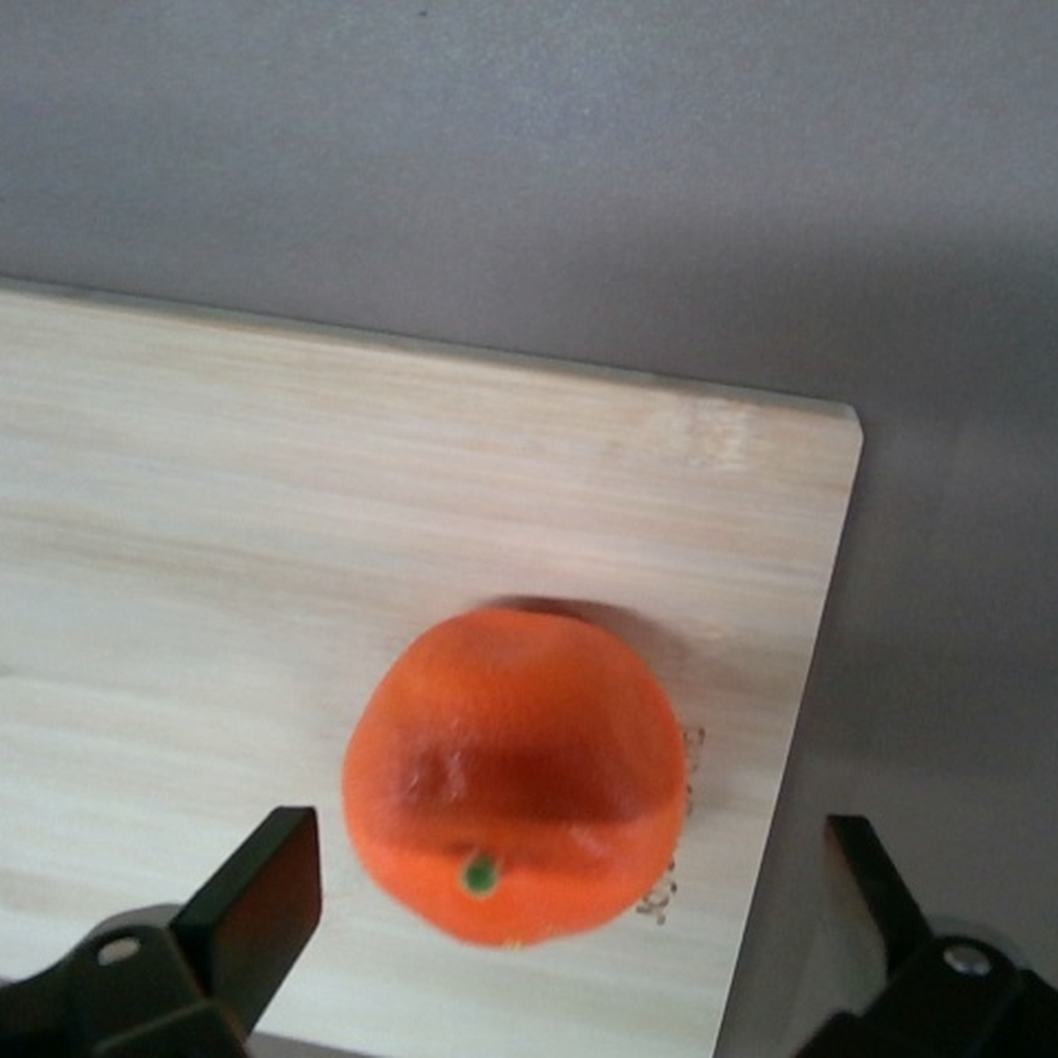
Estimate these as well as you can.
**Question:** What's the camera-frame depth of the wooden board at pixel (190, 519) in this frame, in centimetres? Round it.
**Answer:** The camera is 21 centimetres from the wooden board at pixel (190, 519).

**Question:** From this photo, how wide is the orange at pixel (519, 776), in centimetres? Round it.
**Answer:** About 7 centimetres across.

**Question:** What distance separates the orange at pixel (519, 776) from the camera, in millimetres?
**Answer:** The camera is 165 millimetres from the orange at pixel (519, 776).

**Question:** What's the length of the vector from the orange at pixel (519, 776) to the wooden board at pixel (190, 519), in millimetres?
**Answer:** It comes to 113 millimetres.

